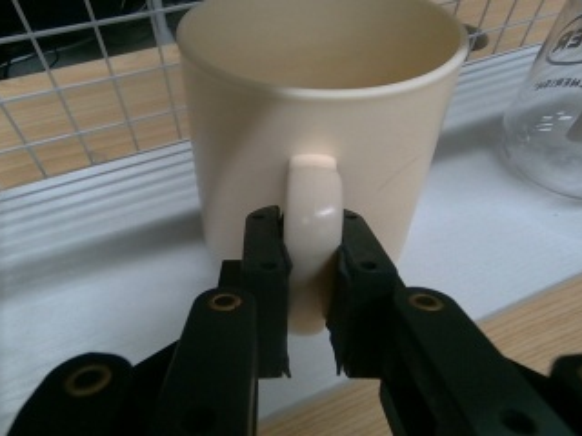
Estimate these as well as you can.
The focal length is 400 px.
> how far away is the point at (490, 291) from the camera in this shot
It's roughly 16.8 cm from the lens.
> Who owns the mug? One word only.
Unknown
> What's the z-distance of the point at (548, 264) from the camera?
I'd estimate 17.7 cm.
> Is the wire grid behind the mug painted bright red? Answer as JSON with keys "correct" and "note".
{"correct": false, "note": "The wire grid is white or light grey, not bright red."}
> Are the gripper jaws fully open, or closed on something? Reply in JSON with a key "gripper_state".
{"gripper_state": "closed on something"}
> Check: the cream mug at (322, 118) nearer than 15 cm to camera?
yes
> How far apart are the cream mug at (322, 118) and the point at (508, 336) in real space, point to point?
I get 14.2 cm.
